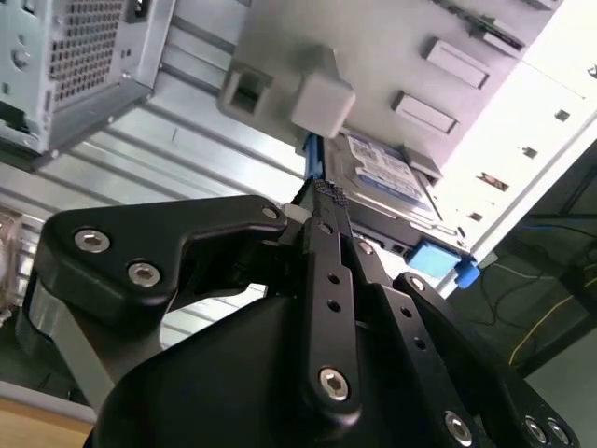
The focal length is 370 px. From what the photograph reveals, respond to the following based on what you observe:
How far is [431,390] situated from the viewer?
7.1cm

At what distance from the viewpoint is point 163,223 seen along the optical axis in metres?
0.086

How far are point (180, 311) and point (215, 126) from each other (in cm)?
25.7

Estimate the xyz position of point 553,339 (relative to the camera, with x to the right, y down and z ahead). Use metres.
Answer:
(1.118, 0.509, 1.593)

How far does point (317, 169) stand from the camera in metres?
0.236

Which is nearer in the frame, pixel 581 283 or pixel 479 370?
pixel 479 370

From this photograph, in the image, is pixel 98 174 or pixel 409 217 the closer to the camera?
pixel 409 217

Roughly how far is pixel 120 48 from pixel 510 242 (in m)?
1.382

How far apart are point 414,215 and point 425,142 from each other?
5.48 inches

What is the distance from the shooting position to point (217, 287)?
0.106 m

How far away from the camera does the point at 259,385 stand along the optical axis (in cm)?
6.6

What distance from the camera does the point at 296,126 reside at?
0.339 m

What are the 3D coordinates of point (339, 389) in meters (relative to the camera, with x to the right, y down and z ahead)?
(0.007, 0.029, 0.063)

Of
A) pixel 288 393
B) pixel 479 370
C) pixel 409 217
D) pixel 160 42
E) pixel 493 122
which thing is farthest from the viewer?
pixel 493 122

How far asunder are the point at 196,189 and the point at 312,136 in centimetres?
15.0

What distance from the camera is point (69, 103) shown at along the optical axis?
9.00 inches

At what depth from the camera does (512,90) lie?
32.3 centimetres

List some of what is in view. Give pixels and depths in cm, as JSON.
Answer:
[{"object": "disk", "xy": [391, 175], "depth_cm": 27.1}]
